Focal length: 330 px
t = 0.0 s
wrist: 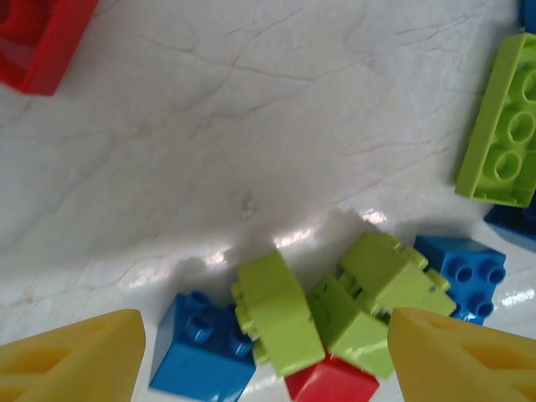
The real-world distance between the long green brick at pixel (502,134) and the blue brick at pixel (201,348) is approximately 14.1 centimeters.
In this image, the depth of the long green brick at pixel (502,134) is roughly 13.1 centimeters.
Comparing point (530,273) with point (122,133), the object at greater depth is point (530,273).
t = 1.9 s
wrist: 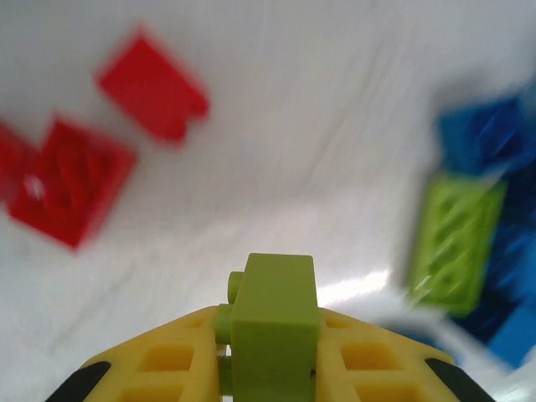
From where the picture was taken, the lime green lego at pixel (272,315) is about 7.3 centimeters away.
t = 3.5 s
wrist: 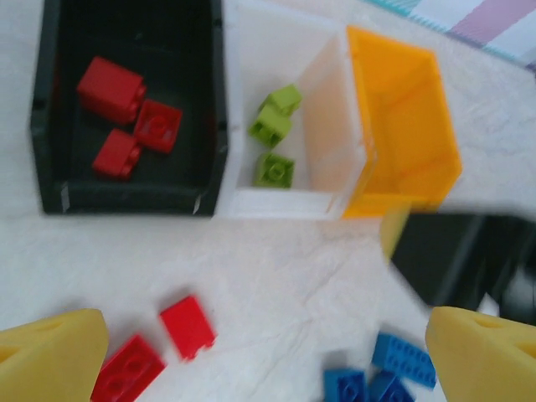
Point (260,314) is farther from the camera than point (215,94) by 5.1 centimeters.
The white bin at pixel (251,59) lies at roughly 32.3 centimeters from the camera.
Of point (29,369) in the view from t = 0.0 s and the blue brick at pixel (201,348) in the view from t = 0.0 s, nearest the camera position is point (29,369) in the view from t = 0.0 s.
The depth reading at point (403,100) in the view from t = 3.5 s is 37.1 centimeters.
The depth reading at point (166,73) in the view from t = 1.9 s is 13.8 centimeters.
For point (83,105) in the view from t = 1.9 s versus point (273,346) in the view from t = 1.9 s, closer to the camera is point (273,346) in the view from t = 1.9 s.
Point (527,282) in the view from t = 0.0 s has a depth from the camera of 17.1 centimeters.
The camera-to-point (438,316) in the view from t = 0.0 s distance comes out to 8.2 centimeters.
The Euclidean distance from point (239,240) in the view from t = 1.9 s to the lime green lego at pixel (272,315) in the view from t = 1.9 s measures 9.3 centimeters.
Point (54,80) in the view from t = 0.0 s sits 9.7 centimeters from the camera.
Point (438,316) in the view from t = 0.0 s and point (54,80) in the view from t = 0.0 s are 12.5 centimeters apart.
